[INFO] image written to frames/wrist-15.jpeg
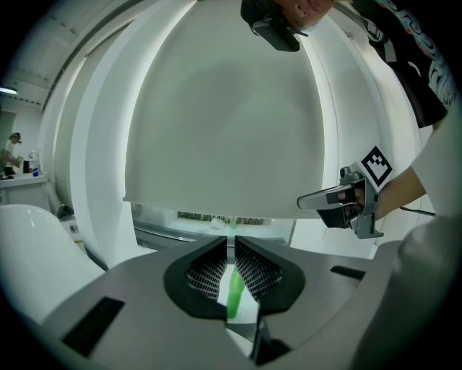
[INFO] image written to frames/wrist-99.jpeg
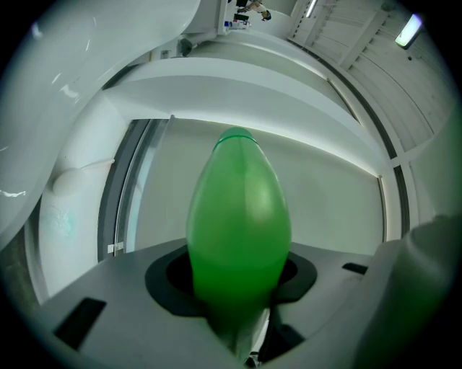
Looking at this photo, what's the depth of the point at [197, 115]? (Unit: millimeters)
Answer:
The point at [197, 115] sits 400 millimeters from the camera.
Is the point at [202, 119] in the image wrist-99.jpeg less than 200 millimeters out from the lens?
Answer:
No
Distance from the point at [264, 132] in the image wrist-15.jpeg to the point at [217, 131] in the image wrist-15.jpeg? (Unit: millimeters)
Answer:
The point at [264, 132] in the image wrist-15.jpeg lies at a distance from the point at [217, 131] in the image wrist-15.jpeg of about 160 millimeters.
